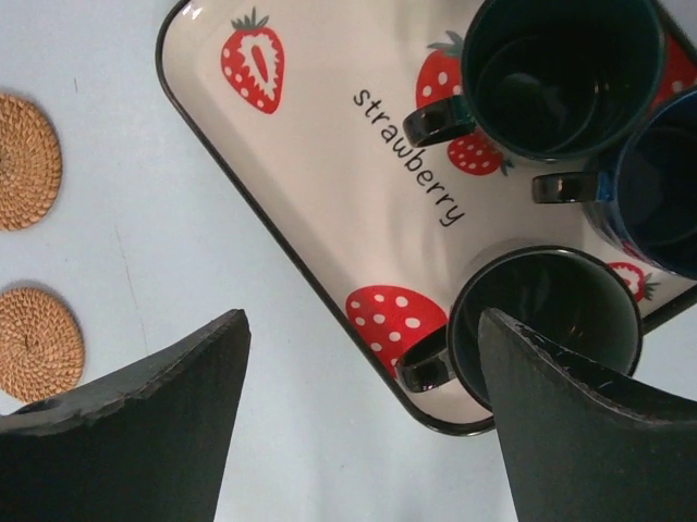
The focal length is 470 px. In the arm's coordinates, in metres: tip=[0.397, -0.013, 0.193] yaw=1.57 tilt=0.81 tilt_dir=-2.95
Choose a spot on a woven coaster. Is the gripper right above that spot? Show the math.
Woven coaster: at (0, 140)
Going straight down, the gripper lands at: (414, 265)
Gap right in the image ≈ -0.326 m
Gap up in the image ≈ 0.093 m
Image right, in the arm's axes = (cos(yaw), sin(yaw)) = (cos(1.57), sin(1.57)) = (0.001, 1.000)
Image up, in the arm's axes = (-sin(yaw), cos(yaw)) = (-1.000, 0.001)
Move = gap right × image right + gap up × image up = -0.326 × (0.001, 1.000) + 0.093 × (-1.000, 0.001) = (-0.093, -0.326) m
New position = tip + move = (0.397, -0.013) + (-0.093, -0.326) = (0.304, -0.339) m
Length of the move = √((-0.093)² + (-0.326)²) = 0.339 m
Lined up (within 0.02 m)? 0.339 ≥ 0.02, so no
